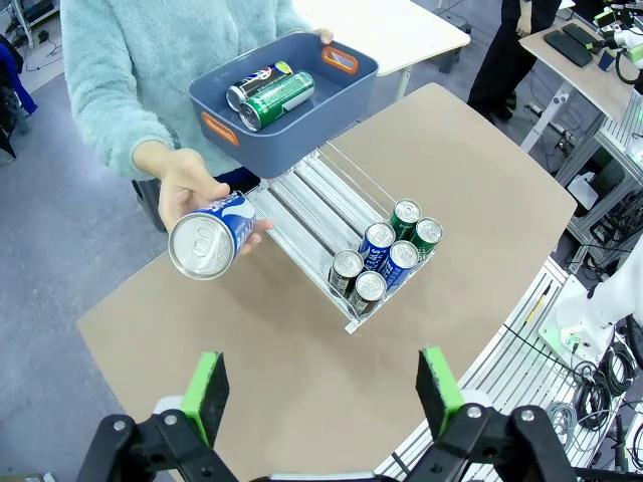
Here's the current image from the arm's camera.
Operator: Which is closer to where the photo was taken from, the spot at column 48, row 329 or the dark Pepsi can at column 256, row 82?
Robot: The dark Pepsi can at column 256, row 82.
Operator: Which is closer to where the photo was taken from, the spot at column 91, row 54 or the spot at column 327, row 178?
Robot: The spot at column 91, row 54.
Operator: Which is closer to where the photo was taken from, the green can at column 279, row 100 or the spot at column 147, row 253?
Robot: The green can at column 279, row 100.
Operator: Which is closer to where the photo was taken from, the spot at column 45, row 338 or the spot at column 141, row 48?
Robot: The spot at column 141, row 48.
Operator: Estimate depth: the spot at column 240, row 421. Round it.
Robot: ~58 centimeters.
